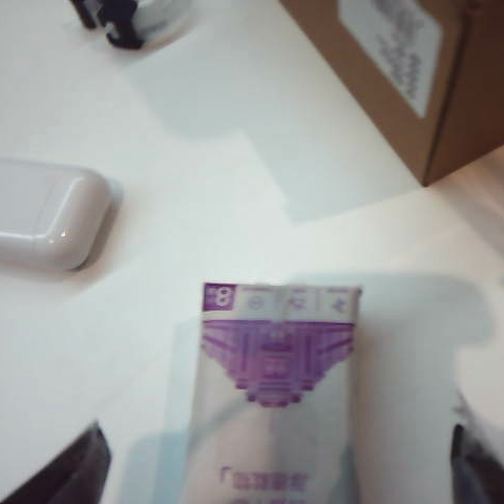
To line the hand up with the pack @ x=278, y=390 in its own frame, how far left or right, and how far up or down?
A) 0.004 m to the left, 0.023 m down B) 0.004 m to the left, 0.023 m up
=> A)
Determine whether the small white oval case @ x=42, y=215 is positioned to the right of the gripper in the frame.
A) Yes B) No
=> B)
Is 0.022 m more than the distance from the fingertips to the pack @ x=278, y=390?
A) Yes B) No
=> B)
